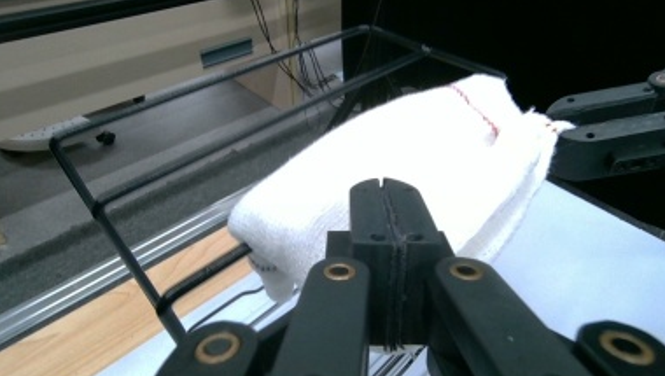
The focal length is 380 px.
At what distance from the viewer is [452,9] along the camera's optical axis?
1.23m

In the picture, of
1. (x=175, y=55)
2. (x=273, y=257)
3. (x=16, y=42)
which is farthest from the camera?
(x=175, y=55)

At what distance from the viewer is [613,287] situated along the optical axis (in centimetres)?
41.0

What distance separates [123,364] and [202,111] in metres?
1.60

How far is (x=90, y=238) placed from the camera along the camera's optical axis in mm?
1245

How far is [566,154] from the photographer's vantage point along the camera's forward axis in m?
0.14

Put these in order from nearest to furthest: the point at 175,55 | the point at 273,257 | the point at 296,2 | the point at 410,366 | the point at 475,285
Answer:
1. the point at 475,285
2. the point at 273,257
3. the point at 410,366
4. the point at 175,55
5. the point at 296,2

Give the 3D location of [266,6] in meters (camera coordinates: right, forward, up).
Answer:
(-0.240, 1.397, 0.668)

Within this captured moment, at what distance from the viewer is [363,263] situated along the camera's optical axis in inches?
2.81

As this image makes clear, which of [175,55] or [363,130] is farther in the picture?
[175,55]

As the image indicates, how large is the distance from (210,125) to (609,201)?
155.2cm

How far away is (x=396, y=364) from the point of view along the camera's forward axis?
13.70 inches

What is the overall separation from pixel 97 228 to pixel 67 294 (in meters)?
0.25

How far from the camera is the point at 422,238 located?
0.260 ft

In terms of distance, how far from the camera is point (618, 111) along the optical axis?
0.15m

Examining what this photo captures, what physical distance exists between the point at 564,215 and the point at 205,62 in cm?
126.5

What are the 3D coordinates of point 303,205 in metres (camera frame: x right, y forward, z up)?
(-0.009, 0.124, -0.006)

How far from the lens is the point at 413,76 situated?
1.40 metres

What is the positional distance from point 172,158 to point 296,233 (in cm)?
156.3

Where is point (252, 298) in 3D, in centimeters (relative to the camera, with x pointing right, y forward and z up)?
(-8.3, 40.0, -11.6)

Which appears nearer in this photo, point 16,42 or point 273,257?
point 273,257

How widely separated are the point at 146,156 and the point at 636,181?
170.0 centimetres

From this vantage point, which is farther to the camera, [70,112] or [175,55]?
[175,55]
